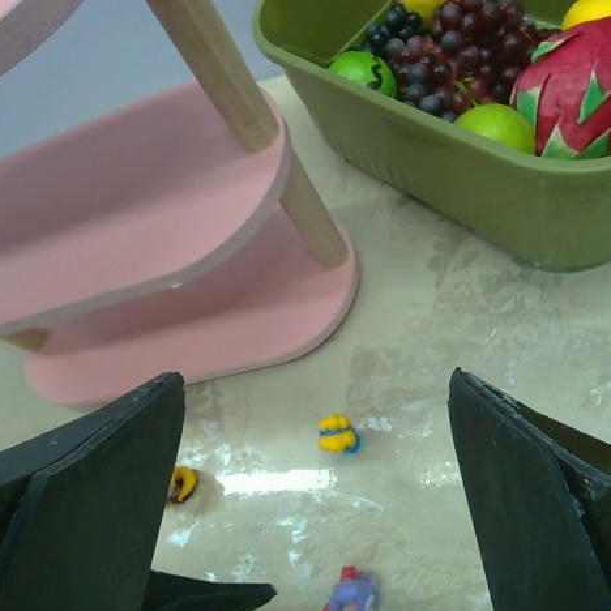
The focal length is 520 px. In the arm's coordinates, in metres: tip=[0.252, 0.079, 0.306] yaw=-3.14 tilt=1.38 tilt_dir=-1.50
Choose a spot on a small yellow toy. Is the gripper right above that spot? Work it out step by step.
Small yellow toy: pixel (338, 436)
Going straight down, the gripper lands at: (451, 513)
Error right in the image ≈ -0.073 m
Error up in the image ≈ 0.054 m
Image right, in the arm's axes = (cos(yaw), sin(yaw)) = (cos(-3.14), sin(-3.14)) = (-1.000, -0.002)
Image up, in the arm's axes = (-sin(yaw), cos(yaw)) = (0.002, -1.000)
Move = error right × image right + error up × image up = -0.073 × (-1.000, -0.002) + 0.054 × (0.002, -1.000) = (0.073, -0.054) m
New position = tip + move = (0.252, 0.079) + (0.073, -0.054) = (0.325, 0.025) m
Length of the move = √(0.073² + (-0.054)²) = 0.091 m
Lined up (within 0.02 m)? 0.091 ≥ 0.02, so no
